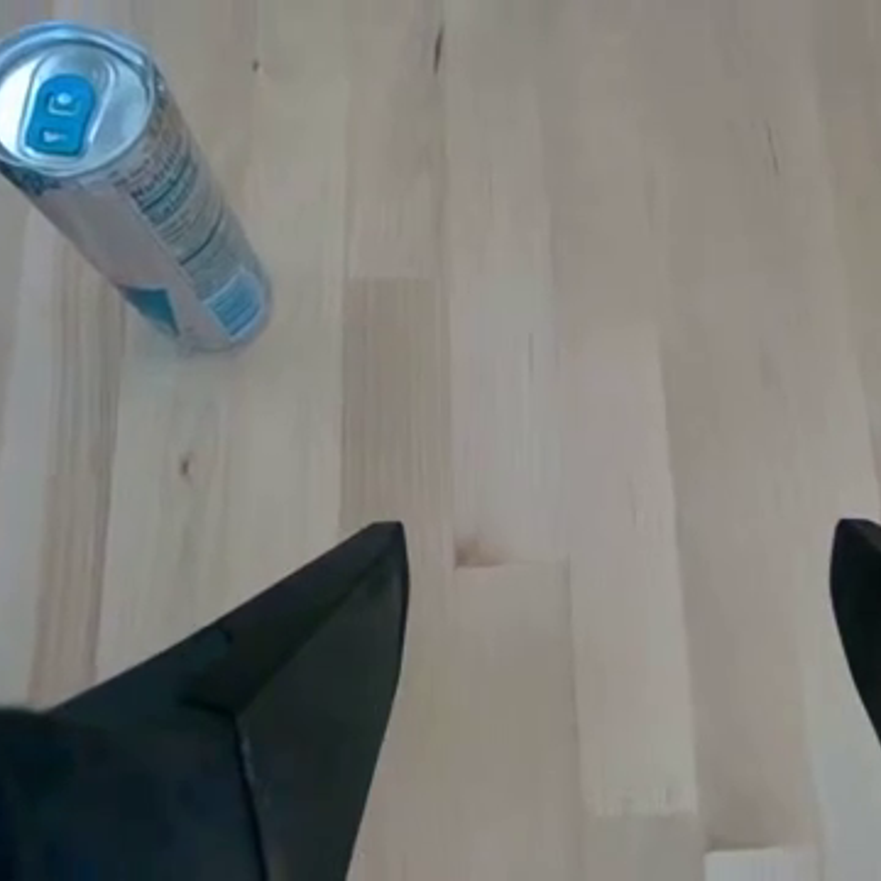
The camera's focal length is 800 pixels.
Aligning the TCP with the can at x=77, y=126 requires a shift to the left.
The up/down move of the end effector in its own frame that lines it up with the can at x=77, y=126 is 2.4 in up.
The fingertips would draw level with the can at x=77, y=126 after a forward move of 5.6 in.
